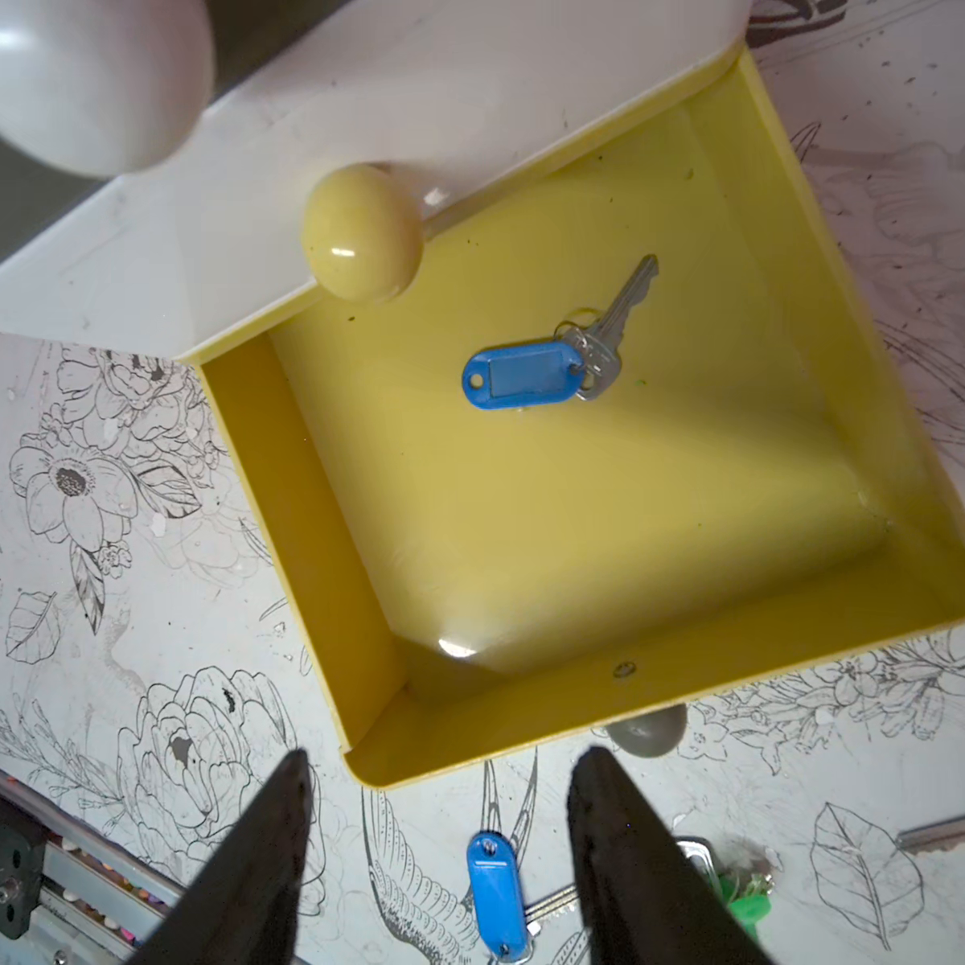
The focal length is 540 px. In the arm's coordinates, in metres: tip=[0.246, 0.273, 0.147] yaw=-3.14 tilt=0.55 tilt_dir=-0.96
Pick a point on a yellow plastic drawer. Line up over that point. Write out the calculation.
Yellow plastic drawer: pixel (541, 571)
Spot straight below the gripper: (557, 599)
Offset right in the image ≈ -0.006 m
Offset up in the image ≈ 0.010 m
Image right, in the arm's axes = (cos(yaw), sin(yaw)) = (cos(-3.14), sin(-3.14)) = (-1.000, -0.002)
Image up, in the arm's axes = (-sin(yaw), cos(yaw)) = (0.002, -1.000)
Move = offset right × image right + offset up × image up = -0.006 × (-1.000, -0.002) + 0.010 × (0.002, -1.000) = (0.006, -0.010) m
New position = tip + move = (0.246, 0.273) + (0.006, -0.010) = (0.252, 0.263) m
Length of the move = √(0.006² + (-0.010)²) = 0.012 m
Lined up before the move (within 0.02 m)? 0.012 < 0.02, so yes
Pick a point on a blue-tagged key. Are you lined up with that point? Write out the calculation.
Blue-tagged key: pixel (535, 373)
Spot straight below the gripper: (557, 599)
Offset right in the image ≈ -0.008 m
Offset up in the image ≈ 0.085 m
Image right, in the arm's axes = (cos(yaw), sin(yaw)) = (cos(-3.14), sin(-3.14)) = (-1.000, -0.002)
Image up, in the arm's axes = (-sin(yaw), cos(yaw)) = (0.002, -1.000)
Move = offset right × image right + offset up × image up = -0.008 × (-1.000, -0.002) + 0.085 × (0.002, -1.000) = (0.008, -0.085) m
New position = tip + move = (0.246, 0.273) + (0.008, -0.085) = (0.254, 0.188) m
Length of the move = √(0.008² + (-0.085)²) = 0.085 m
Lined up (within 0.02 m)? 0.085 ≥ 0.02, so no
